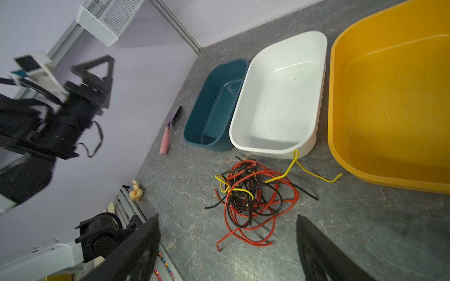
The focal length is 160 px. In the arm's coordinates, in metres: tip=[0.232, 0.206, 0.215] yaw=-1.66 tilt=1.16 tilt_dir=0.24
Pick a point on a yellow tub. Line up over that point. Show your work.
Yellow tub: at (389, 105)
Going straight down, the gripper lands at: (309, 236)
Offset right in the image ~ 0.155 m
Offset up in the image ~ 0.150 m
Image right, in the arm's axes = (cos(yaw), sin(yaw)) = (cos(-1.66), sin(-1.66)) = (-0.089, -0.996)
Image up, in the arm's axes = (-sin(yaw), cos(yaw)) = (0.996, -0.089)
Move = offset right * image right + offset up * image up = 0.155 * (-0.089, -0.996) + 0.150 * (0.996, -0.089) = (0.136, -0.168) m
Goal = tip + move = (0.232, 0.206) + (0.136, -0.168) = (0.368, 0.038) m
Length of the move = sqrt(0.136**2 + (-0.168)**2) = 0.216 m
Lined up before the move (within 0.02 m)? 0.216 >= 0.02, so no
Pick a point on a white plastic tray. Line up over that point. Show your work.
White plastic tray: at (275, 117)
Going straight down, the gripper lands at: (309, 236)
Offset right in the image ~ -0.011 m
Offset up in the image ~ 0.213 m
Image right, in the arm's axes = (cos(yaw), sin(yaw)) = (cos(-1.66), sin(-1.66)) = (-0.089, -0.996)
Image up, in the arm's axes = (-sin(yaw), cos(yaw)) = (0.996, -0.089)
Move = offset right * image right + offset up * image up = -0.011 * (-0.089, -0.996) + 0.213 * (0.996, -0.089) = (0.213, -0.008) m
Goal = tip + move = (0.232, 0.206) + (0.213, -0.008) = (0.445, 0.198) m
Length of the move = sqrt(0.213**2 + (-0.008)**2) = 0.213 m
Lined up before the move (within 0.02 m)? 0.213 >= 0.02, so no
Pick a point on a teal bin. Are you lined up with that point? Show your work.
Teal bin: at (207, 129)
Going straight down, the gripper lands at: (309, 236)
Offset right in the image ~ -0.222 m
Offset up in the image ~ 0.272 m
Image right, in the arm's axes = (cos(yaw), sin(yaw)) = (cos(-1.66), sin(-1.66)) = (-0.089, -0.996)
Image up, in the arm's axes = (-sin(yaw), cos(yaw)) = (0.996, -0.089)
Move = offset right * image right + offset up * image up = -0.222 * (-0.089, -0.996) + 0.272 * (0.996, -0.089) = (0.291, 0.197) m
Goal = tip + move = (0.232, 0.206) + (0.291, 0.197) = (0.523, 0.403) m
Length of the move = sqrt(0.291**2 + 0.197**2) = 0.351 m
Lined up (within 0.02 m)? 0.351 >= 0.02, so no
